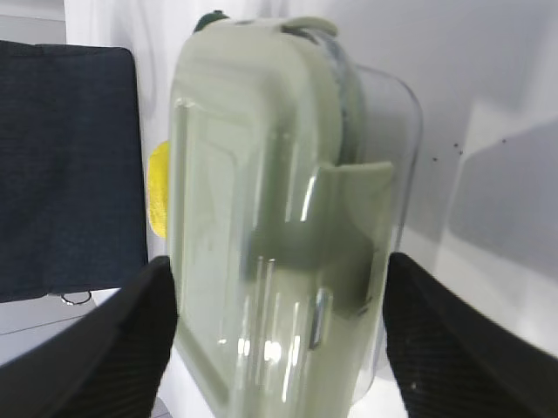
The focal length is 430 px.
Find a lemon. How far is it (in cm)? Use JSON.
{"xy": [158, 198], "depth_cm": 24.7}
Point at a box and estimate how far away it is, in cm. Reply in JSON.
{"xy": [262, 226], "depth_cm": 9.7}
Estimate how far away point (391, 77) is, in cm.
14.4
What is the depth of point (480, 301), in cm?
12.5
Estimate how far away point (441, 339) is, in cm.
8.3
